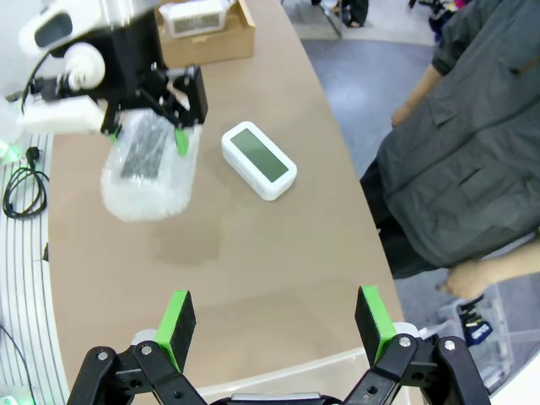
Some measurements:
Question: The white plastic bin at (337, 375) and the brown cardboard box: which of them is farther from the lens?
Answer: brown cardboard box

